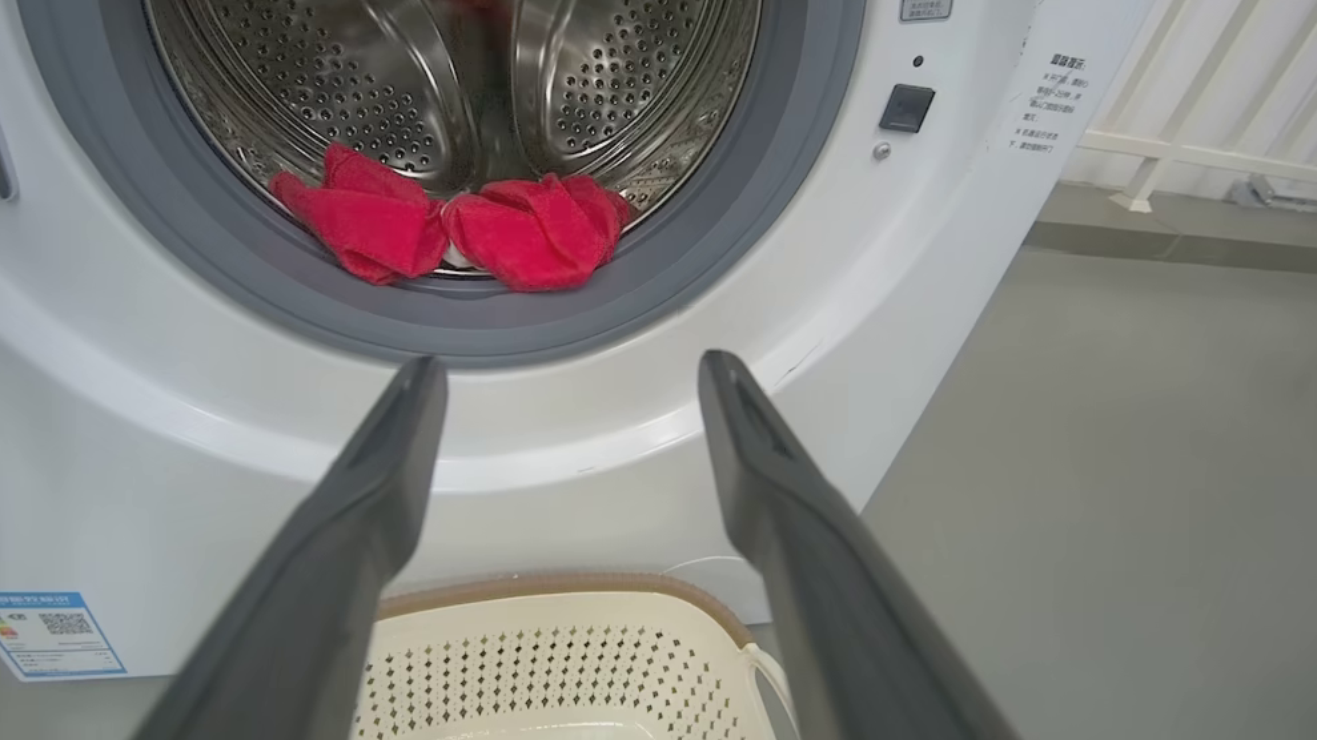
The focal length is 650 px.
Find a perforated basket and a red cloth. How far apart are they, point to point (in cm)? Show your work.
Perforated basket: at (583, 664), depth ≈ 49.8 cm
Red cloth: at (535, 229), depth ≈ 37.7 cm
Gap in the image plane ≈ 32.2 cm
Depth gap = 49.8 - 37.7 = 12.1 cm
Total distance = √(gap in the image plane² + depth gap²) = √(32.2² + 12.1²) = 34.4 cm
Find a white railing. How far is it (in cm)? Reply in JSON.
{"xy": [1305, 103], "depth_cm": 128.5}
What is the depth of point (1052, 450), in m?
0.91
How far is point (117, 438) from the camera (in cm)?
30.7
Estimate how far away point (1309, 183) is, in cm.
141.3
